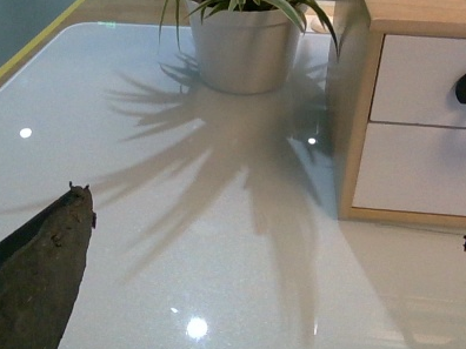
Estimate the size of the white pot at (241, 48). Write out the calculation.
Actual span ≈ 13.9 cm
Opposite edges: (194, 52), (295, 52)
Span in pixels = 295 − 194 = 101 px
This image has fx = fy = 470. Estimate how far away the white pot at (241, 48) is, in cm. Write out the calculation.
Depth = focal length × actual span / span in pixels = 470 × 13.9 / 101 = 64.7 cm
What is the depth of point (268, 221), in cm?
45.8
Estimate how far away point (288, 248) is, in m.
0.429
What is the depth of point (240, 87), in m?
0.649
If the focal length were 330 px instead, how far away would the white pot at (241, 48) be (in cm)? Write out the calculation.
Depth = focal length × actual span / span in pixels = 330 × 13.9 / 101 = 45.4 cm
